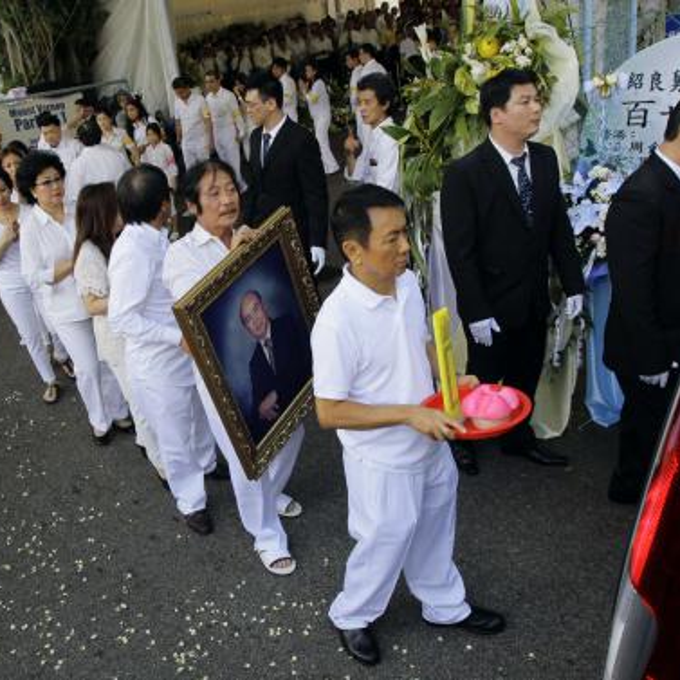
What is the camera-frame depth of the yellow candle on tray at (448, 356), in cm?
192.9
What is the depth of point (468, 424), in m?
2.033
